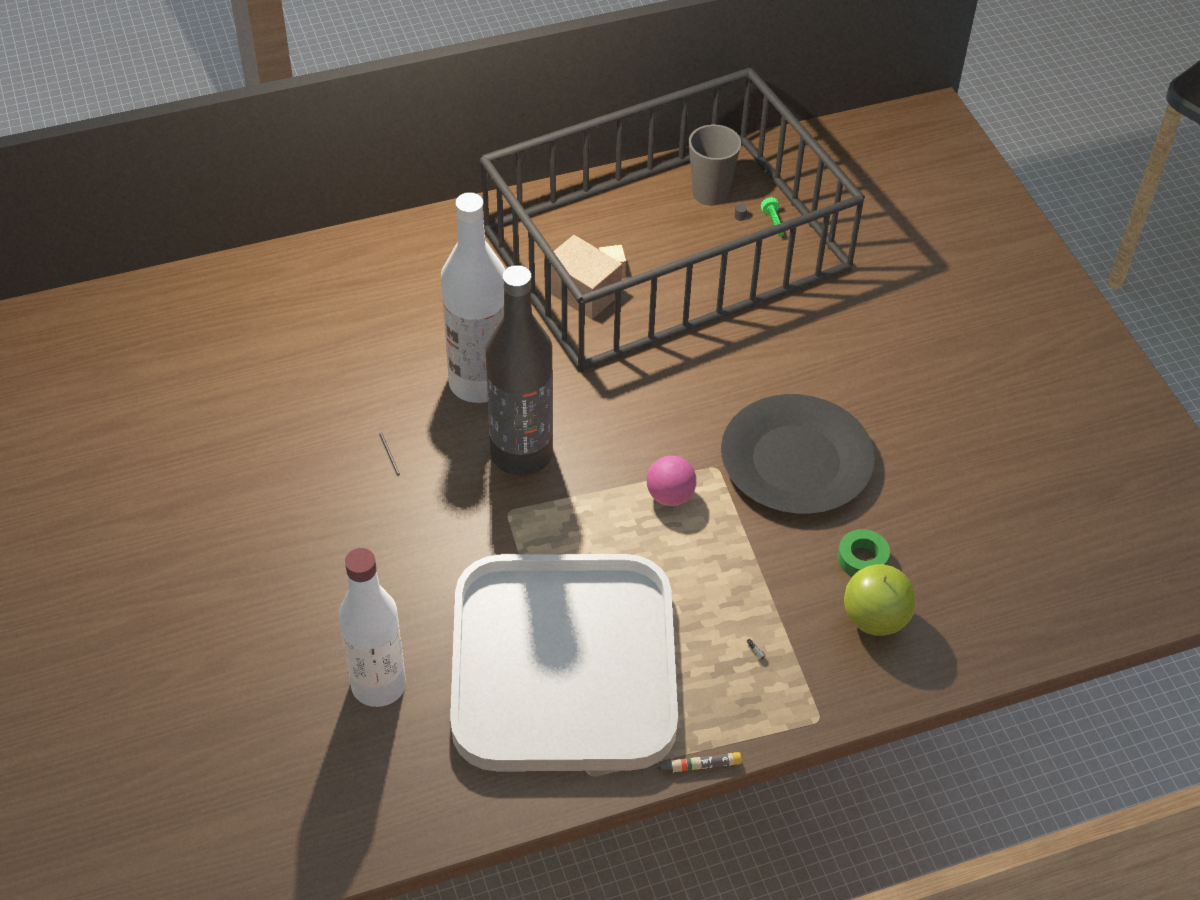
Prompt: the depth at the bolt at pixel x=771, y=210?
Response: It's about 2.42 metres away.

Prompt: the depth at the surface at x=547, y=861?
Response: It's about 2.60 metres away.

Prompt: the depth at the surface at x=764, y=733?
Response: It's about 1.93 metres away.

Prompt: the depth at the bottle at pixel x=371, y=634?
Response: It's about 1.83 metres away.

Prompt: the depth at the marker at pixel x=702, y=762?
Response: It's about 1.89 metres away.

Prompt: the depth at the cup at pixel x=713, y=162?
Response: It's about 2.37 metres away.

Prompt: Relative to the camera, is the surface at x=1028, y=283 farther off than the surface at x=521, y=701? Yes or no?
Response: Yes.

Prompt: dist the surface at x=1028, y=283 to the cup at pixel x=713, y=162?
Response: 0.44 metres

